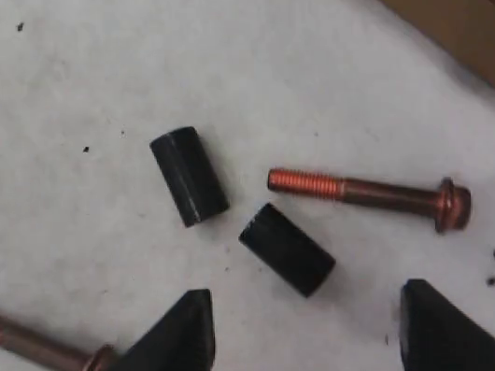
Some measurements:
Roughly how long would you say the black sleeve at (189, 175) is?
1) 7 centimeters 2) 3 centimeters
2
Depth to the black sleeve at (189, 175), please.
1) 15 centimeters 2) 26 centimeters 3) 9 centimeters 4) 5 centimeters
1
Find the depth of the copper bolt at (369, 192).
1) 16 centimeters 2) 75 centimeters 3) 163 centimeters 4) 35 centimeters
1
